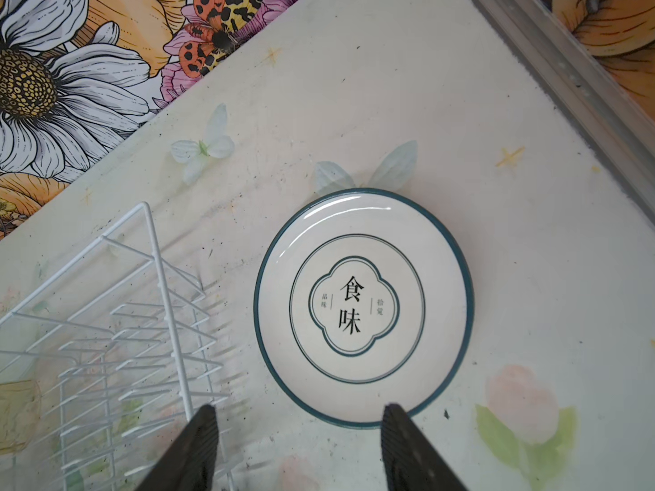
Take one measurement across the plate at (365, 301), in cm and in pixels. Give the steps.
Physical span ≈ 17.7 cm
Opposite edges: (259, 343), (468, 271)
Span in pixels = √((468 − 259)² + (343 − 271)²) = 221 px
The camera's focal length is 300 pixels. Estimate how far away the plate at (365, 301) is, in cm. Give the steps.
Depth = focal length × physical span / span in pixels = 300 × 17.7 / 221 = 24.0 cm
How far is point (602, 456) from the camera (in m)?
0.186
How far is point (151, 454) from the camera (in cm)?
33.1
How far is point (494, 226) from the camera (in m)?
0.240
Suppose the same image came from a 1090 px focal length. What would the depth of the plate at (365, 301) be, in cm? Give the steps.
Depth = focal length × physical span / span in pixels = 1090 × 17.7 / 221 = 87.3 cm
